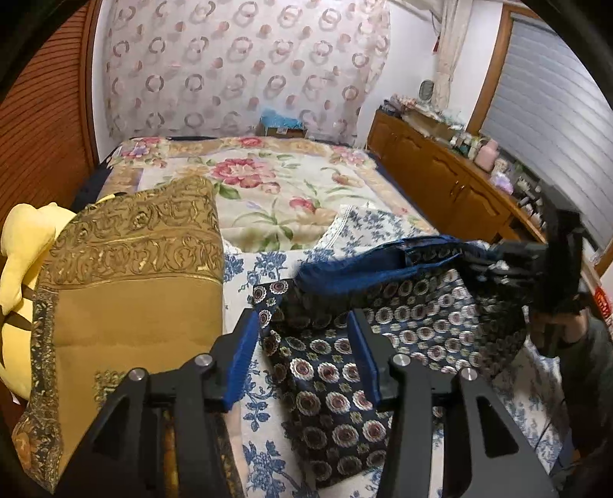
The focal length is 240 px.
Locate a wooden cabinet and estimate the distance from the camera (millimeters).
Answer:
(441,180), 1339 millimeters

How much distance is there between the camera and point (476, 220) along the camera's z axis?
112.0 centimetres

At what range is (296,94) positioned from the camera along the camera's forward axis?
1564 millimetres

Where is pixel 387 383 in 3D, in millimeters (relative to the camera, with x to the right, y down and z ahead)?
(27, 42, 66)

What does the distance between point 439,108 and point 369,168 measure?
3.709ft

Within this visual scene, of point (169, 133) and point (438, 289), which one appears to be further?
point (169, 133)

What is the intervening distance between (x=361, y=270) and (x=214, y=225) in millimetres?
123

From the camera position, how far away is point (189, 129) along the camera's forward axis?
1.503 metres

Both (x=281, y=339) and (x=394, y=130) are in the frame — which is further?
(x=394, y=130)

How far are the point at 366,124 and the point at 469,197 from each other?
4.042ft

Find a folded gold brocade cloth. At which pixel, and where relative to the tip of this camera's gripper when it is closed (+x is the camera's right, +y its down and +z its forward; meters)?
[134, 291], offset (-0.107, -0.012, -0.011)

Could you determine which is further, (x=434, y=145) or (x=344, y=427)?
(x=434, y=145)

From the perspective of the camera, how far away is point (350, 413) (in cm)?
12.1

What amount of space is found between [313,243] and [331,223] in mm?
95

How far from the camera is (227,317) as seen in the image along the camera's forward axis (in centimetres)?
18.7

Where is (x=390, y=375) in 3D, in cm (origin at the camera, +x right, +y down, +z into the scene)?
(3.0, 4.2, 7.0)

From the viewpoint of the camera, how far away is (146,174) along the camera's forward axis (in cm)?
74.6

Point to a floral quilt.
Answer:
[276,192]

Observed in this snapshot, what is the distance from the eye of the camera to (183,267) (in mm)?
138

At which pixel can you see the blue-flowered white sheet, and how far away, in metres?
(264, 441), 0.126 metres

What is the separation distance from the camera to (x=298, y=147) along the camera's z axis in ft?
3.854

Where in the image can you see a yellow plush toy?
[23, 245]
